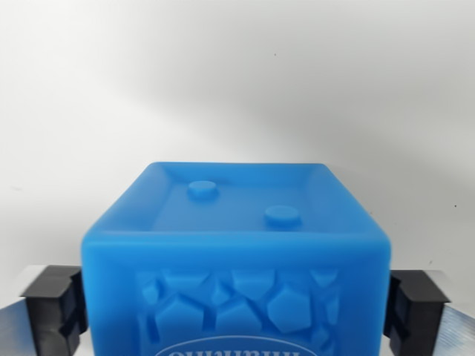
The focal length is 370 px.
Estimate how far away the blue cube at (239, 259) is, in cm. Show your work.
True size ≈ 5.6 cm
Edge pixels: (83, 259), (389, 259)
Size in pixels = 389 - 83 = 306 px
Distance = focal length · true size / size in pixels = 370 · 5.6 / 306 = 6.8 cm
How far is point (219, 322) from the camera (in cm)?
7.2
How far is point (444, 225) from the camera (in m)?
0.12
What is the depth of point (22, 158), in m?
0.11
